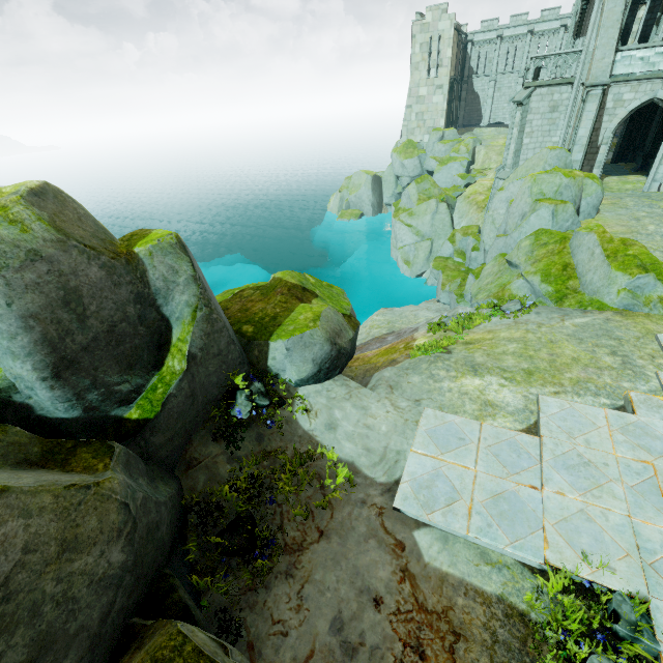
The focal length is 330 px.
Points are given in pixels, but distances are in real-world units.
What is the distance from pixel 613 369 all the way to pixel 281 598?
8.53m

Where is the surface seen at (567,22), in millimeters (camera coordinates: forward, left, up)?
(41750, -29682, 38945)

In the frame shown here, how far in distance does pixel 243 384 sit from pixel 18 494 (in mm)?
3694

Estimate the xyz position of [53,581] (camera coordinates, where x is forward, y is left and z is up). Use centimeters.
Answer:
(283, 238, -214)

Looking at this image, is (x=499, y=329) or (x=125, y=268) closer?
(x=125, y=268)

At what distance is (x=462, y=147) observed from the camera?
40.1 m

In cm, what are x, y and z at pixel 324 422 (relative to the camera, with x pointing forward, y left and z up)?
(683, 14, -187)

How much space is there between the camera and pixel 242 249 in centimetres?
6962

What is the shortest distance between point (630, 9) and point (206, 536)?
1559 inches

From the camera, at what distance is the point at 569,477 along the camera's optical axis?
18.3ft

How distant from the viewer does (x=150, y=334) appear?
528 cm

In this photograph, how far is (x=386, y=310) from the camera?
947 inches

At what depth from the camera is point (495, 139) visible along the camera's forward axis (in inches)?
1815

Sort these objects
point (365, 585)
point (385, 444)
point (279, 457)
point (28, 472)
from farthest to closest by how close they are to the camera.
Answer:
point (385, 444), point (279, 457), point (365, 585), point (28, 472)

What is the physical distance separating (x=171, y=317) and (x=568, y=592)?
22.9 feet

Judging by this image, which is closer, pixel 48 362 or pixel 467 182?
pixel 48 362

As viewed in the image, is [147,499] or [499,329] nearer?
[147,499]

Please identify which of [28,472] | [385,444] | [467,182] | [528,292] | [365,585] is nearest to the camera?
[28,472]

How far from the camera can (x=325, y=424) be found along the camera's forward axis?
680cm

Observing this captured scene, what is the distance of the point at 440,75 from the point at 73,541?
52129mm

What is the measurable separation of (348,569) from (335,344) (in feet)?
13.2

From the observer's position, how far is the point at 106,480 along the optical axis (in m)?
3.54

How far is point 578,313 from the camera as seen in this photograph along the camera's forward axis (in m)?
10.1
